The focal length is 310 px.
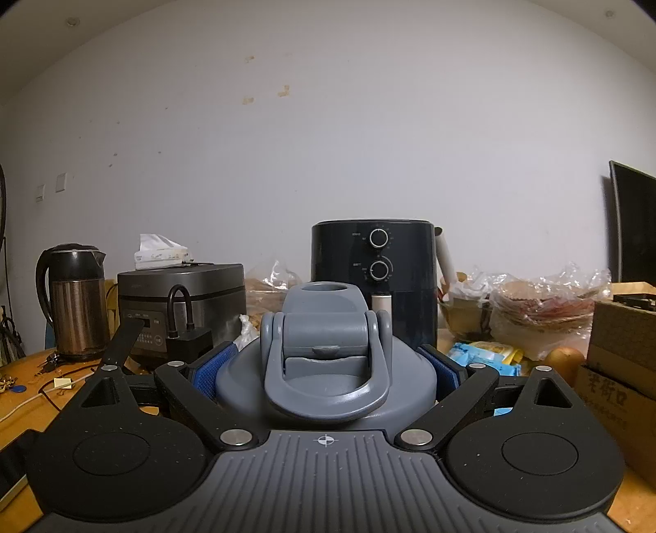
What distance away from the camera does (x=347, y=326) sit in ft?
0.305

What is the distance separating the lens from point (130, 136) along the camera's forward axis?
1011mm

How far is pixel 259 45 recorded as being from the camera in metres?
0.956

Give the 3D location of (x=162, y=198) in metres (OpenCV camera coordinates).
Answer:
(-0.624, -0.297, 1.018)

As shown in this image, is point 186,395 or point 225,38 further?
point 225,38

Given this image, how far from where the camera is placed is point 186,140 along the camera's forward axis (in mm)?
999

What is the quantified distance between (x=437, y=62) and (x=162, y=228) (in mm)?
1245

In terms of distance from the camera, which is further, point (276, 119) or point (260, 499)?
point (276, 119)

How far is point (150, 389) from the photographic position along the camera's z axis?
3.35 inches

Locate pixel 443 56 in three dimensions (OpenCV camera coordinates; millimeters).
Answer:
(465, -876, 917)

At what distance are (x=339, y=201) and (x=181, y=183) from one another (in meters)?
0.593

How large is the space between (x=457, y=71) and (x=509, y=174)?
0.455m

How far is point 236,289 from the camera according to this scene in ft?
2.159

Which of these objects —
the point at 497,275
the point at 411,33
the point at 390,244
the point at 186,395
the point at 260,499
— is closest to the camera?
the point at 260,499

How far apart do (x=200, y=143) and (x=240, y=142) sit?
164 millimetres

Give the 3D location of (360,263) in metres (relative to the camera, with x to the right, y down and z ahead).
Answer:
(0.060, -0.024, 0.545)

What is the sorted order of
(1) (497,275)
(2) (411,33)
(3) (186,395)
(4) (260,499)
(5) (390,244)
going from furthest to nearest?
(2) (411,33) → (1) (497,275) → (5) (390,244) → (3) (186,395) → (4) (260,499)

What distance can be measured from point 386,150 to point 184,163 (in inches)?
29.03

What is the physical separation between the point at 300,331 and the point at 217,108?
1181 mm

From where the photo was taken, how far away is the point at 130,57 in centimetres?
98.5

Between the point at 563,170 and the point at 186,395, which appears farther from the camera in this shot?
the point at 563,170

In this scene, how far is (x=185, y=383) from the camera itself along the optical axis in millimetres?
84

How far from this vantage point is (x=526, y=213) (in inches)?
37.38
